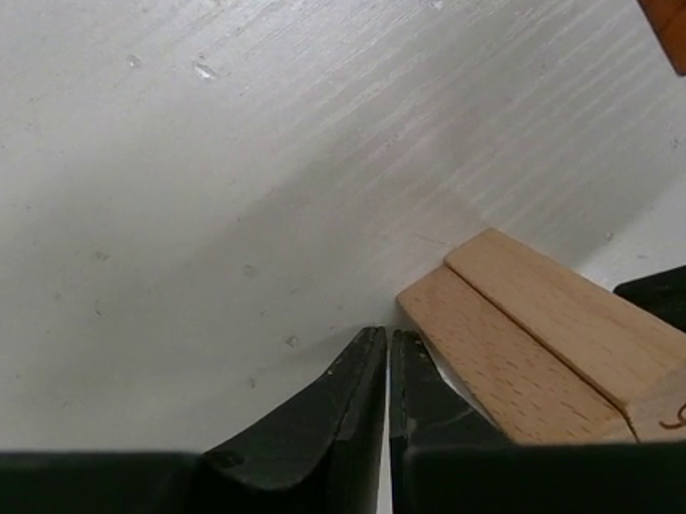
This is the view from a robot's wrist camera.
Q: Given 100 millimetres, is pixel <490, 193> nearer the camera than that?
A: No
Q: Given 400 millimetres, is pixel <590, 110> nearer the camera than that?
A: Yes
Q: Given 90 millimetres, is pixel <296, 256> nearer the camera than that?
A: No
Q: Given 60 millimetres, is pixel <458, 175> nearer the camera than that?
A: No
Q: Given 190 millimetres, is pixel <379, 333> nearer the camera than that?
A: Yes
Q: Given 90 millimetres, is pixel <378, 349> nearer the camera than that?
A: No
